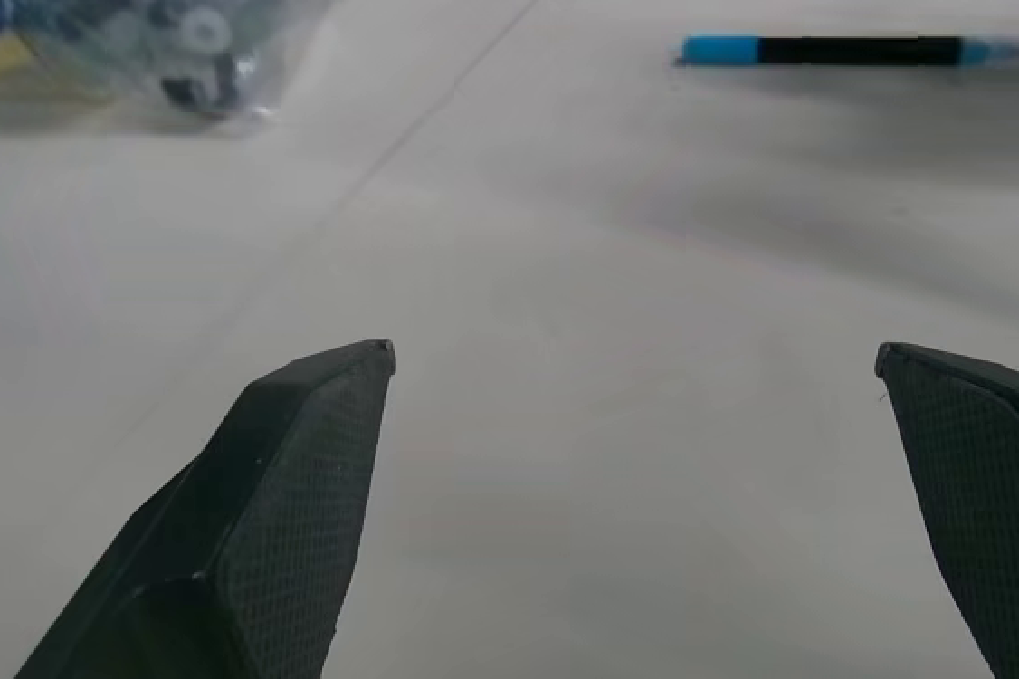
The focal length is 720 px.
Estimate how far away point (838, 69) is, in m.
0.309
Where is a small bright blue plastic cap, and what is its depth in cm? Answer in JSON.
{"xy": [701, 49], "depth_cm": 32.9}
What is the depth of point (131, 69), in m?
0.356
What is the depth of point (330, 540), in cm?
7.6
